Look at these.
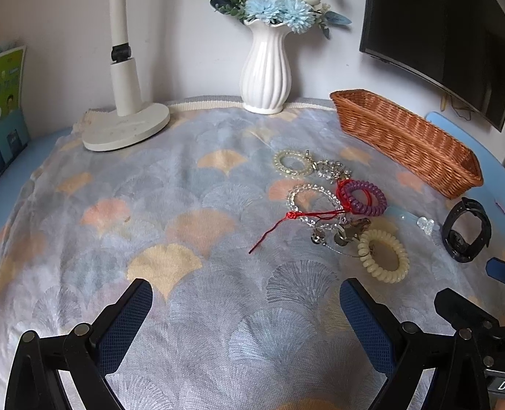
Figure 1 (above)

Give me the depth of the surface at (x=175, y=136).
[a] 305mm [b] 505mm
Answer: [a] 305mm
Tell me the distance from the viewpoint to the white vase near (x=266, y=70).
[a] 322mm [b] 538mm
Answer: [a] 322mm
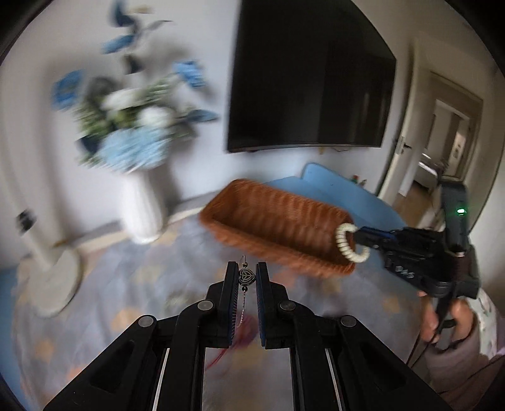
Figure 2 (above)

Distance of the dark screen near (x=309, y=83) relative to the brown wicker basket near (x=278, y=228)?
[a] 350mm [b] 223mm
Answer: [a] 350mm
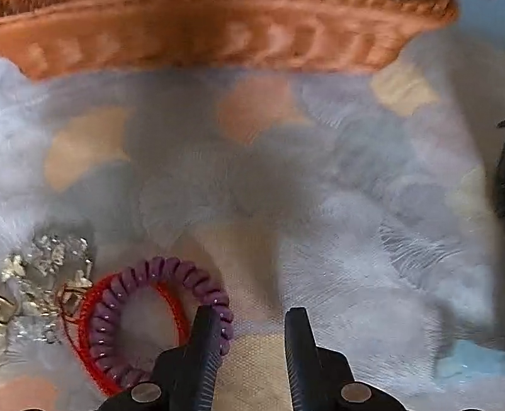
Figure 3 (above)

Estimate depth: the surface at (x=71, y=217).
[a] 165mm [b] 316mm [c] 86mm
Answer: [a] 165mm
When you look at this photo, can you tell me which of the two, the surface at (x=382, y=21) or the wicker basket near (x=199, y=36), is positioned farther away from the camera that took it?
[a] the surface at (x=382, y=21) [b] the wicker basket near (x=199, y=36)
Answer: [b] the wicker basket near (x=199, y=36)
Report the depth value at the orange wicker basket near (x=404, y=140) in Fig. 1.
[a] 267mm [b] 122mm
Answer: [a] 267mm
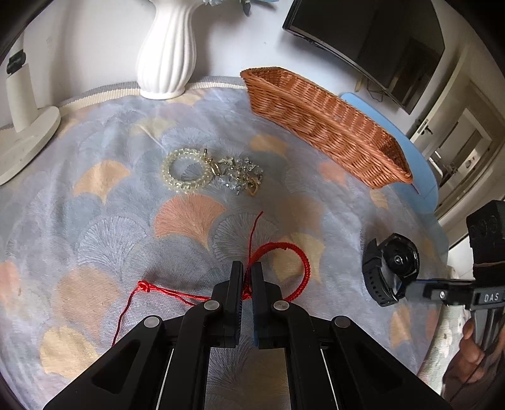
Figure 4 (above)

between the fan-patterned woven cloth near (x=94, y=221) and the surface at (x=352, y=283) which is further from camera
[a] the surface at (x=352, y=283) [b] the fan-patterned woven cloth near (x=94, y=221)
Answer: [a] the surface at (x=352, y=283)
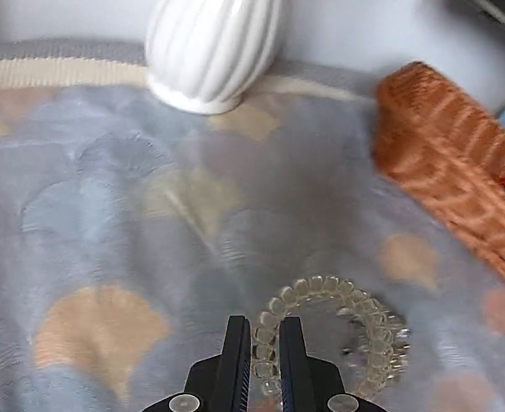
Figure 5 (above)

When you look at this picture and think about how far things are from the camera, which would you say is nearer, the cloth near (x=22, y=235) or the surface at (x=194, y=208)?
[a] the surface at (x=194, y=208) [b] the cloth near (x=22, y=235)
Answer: [b] the cloth near (x=22, y=235)
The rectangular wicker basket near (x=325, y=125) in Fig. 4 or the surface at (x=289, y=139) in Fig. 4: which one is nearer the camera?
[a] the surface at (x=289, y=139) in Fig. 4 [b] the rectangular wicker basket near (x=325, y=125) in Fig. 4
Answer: [b] the rectangular wicker basket near (x=325, y=125) in Fig. 4
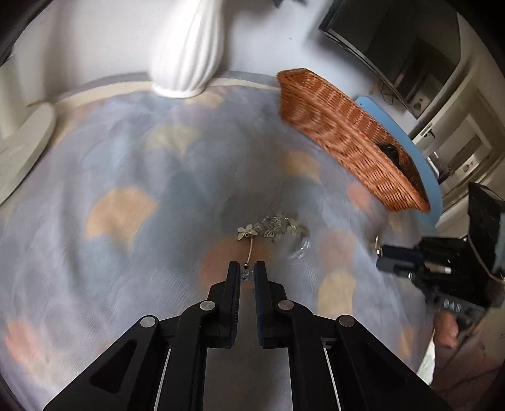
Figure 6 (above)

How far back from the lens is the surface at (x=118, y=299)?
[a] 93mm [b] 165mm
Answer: [a] 93mm
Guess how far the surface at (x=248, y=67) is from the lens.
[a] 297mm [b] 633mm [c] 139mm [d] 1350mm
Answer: [a] 297mm
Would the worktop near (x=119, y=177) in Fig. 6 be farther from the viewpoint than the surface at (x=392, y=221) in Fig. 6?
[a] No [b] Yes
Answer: [a] No
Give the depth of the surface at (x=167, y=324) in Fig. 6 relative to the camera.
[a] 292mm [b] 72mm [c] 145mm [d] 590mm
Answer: [b] 72mm
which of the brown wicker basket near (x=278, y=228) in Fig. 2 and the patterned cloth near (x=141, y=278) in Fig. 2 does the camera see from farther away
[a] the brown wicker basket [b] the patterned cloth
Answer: [a] the brown wicker basket
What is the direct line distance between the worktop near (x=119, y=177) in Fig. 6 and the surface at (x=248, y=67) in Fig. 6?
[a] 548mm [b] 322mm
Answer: [b] 322mm
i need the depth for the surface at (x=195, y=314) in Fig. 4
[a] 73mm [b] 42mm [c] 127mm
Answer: [a] 73mm
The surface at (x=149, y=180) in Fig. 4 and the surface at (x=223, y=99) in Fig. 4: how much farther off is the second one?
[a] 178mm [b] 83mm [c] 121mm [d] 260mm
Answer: [c] 121mm
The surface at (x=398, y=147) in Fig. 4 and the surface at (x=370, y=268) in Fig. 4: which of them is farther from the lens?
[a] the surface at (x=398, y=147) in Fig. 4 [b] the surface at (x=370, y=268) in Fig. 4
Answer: [a] the surface at (x=398, y=147) in Fig. 4
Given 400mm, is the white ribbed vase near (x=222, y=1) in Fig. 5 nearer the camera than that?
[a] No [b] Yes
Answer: [b] Yes
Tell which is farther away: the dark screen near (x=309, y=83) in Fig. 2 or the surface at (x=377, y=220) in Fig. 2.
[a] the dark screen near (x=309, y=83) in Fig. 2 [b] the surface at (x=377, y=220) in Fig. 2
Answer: [b] the surface at (x=377, y=220) in Fig. 2
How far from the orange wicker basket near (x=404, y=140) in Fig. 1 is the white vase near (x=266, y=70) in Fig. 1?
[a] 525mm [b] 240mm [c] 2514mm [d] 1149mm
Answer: [b] 240mm
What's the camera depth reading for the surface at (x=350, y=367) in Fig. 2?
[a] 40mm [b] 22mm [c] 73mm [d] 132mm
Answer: [a] 40mm
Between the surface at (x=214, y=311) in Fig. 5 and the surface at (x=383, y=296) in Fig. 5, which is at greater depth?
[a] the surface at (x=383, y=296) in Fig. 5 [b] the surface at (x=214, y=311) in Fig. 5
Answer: [a] the surface at (x=383, y=296) in Fig. 5
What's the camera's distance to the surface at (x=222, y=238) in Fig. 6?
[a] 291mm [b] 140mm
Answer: [b] 140mm
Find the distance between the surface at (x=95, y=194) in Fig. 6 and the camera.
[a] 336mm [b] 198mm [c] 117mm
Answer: [c] 117mm
